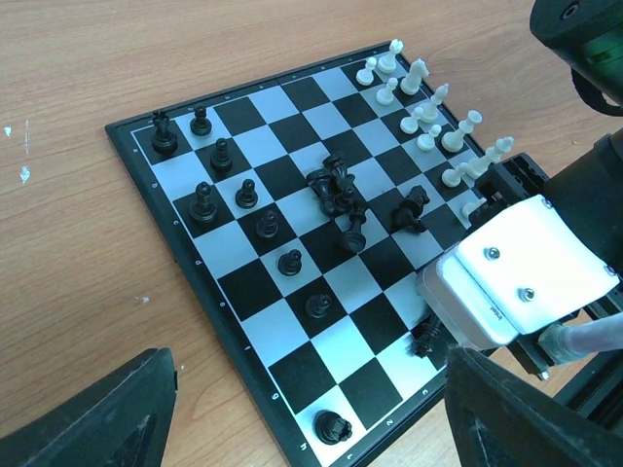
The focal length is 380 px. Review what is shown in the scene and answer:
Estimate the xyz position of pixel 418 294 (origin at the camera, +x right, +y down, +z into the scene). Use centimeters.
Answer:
(7.9, 4.2, 27.2)

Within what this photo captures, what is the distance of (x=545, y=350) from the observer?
0.466 feet

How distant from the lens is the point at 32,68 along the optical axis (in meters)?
0.293

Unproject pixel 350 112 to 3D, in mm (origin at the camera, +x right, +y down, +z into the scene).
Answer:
(37, -106, 329)

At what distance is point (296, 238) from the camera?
26.6 cm

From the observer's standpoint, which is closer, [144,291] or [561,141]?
[144,291]

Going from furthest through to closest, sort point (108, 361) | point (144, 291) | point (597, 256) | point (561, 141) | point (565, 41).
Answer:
point (561, 141) > point (144, 291) > point (108, 361) > point (597, 256) > point (565, 41)

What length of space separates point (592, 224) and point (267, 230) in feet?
0.582

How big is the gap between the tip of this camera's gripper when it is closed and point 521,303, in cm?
9.5

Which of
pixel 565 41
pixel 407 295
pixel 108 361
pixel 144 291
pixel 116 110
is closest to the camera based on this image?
pixel 565 41

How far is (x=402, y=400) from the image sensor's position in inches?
9.42

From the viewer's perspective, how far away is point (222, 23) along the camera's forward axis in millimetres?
360

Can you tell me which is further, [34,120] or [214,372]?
[34,120]

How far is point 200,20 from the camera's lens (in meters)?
0.355

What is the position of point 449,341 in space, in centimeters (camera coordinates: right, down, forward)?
(9.8, 7.4, 26.3)

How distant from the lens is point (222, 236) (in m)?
0.255

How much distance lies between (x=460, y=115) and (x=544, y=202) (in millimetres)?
237

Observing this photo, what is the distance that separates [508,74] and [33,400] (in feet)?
1.718

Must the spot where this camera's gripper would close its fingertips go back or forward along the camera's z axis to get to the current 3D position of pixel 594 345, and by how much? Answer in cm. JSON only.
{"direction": "forward", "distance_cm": 2.9}

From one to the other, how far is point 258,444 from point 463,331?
143mm

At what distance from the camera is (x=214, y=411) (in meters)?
0.227

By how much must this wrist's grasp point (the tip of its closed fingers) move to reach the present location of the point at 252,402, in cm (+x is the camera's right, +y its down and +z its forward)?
(-3.5, 6.9, 13.8)

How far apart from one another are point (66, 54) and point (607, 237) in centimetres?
38.6

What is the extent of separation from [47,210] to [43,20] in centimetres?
17.9

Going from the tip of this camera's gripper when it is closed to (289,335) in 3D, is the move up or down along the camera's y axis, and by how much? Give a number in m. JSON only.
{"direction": "down", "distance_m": 0.028}

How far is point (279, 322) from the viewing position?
240 mm

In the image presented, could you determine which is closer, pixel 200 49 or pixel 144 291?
pixel 144 291
